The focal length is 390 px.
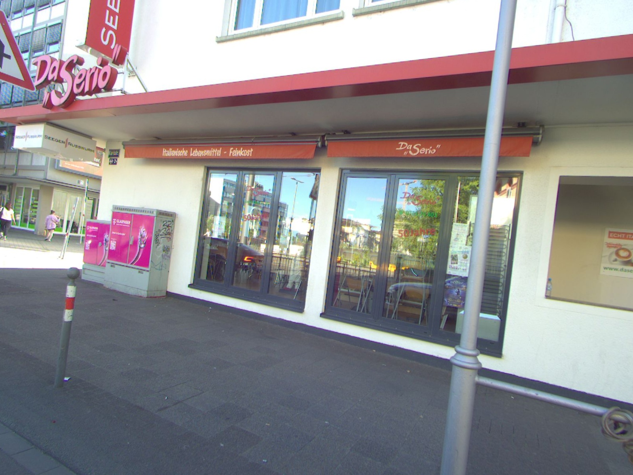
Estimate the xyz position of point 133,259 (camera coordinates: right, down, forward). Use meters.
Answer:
(-3.77, 0.43, 7.91)

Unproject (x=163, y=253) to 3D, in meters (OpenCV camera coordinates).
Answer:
(-3.15, 0.33, 7.92)

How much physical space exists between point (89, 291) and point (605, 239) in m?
9.39

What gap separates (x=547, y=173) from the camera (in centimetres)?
507

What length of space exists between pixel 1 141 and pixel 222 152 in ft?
97.1

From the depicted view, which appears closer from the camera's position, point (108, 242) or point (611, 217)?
point (611, 217)

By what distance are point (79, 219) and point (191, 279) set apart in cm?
2265

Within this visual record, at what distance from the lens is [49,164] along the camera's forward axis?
2395 centimetres

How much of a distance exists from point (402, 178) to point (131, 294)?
227 inches

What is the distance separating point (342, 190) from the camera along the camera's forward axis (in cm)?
650

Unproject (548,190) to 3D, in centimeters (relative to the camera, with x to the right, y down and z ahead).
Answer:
(297, -58, 514)

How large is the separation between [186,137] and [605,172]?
710 cm

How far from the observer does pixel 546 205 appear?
16.8 feet

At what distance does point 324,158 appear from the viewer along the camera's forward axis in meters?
6.63

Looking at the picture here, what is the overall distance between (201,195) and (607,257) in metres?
7.23

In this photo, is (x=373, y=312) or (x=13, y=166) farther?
(x=13, y=166)

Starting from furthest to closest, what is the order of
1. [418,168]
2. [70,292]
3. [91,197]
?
[91,197] > [70,292] > [418,168]

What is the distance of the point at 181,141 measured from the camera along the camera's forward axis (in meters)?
7.66

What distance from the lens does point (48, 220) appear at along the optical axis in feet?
68.7

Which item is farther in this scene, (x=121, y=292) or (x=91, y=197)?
(x=91, y=197)

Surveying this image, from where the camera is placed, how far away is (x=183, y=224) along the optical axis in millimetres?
8016

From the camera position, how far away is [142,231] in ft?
25.7

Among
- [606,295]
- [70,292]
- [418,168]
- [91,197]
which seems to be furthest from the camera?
[91,197]
